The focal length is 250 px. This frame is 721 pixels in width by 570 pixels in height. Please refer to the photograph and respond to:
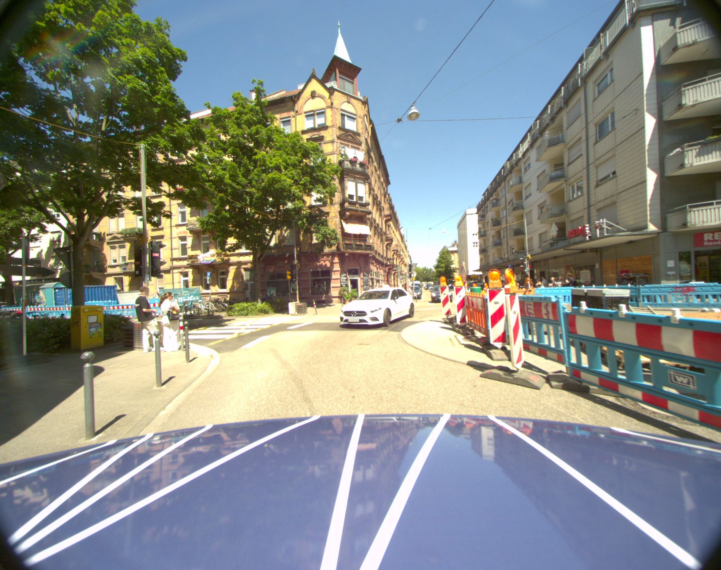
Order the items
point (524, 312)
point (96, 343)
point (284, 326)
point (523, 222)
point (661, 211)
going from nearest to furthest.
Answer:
point (524, 312) → point (96, 343) → point (284, 326) → point (661, 211) → point (523, 222)

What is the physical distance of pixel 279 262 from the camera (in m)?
23.1

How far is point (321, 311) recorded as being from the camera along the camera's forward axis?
17358mm

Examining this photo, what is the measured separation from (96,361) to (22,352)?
1.87 metres

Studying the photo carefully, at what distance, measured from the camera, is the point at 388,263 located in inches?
1389

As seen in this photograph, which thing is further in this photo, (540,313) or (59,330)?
(59,330)

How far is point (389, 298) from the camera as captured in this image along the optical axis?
10566 millimetres

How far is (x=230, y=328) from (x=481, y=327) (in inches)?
411

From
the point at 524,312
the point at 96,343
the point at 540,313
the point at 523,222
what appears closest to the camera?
the point at 524,312

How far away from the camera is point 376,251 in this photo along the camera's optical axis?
1079 inches

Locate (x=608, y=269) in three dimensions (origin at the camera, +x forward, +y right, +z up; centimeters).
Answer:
(1623, 1581, 117)

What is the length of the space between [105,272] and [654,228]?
45.7 meters

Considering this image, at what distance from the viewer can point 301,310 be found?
15.7 m

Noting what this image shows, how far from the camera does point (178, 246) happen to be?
1015 inches

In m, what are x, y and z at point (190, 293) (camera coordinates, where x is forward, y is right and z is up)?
(19.88, -13.43, -0.43)

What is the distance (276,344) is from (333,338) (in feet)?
5.72

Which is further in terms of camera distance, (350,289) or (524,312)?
(350,289)

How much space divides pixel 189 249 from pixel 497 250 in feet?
132

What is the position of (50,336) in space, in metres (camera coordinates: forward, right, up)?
(6.80, -8.36, -1.30)

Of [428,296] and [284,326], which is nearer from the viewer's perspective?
[284,326]

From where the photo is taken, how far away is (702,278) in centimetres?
1167

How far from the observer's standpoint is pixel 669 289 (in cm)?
1040

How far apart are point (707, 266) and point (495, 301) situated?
18.5 meters
